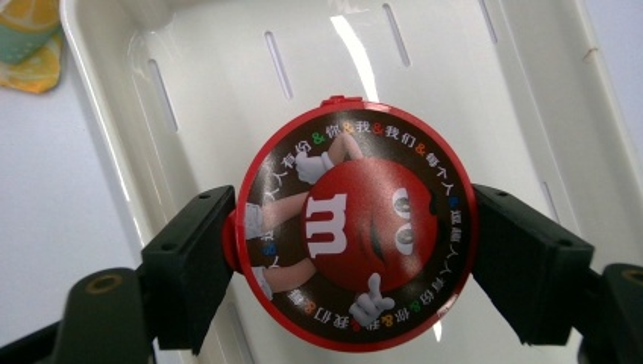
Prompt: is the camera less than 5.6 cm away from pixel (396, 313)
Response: No

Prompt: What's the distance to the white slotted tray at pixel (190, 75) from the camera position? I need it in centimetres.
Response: 15.4

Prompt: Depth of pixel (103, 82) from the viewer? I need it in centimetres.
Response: 11.7

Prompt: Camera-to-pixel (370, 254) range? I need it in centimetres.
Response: 7.2

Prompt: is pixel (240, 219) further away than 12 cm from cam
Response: No

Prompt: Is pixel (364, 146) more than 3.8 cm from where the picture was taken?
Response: Yes

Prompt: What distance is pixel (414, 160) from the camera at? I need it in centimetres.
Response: 7.5

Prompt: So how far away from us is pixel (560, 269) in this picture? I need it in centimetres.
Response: 6.3

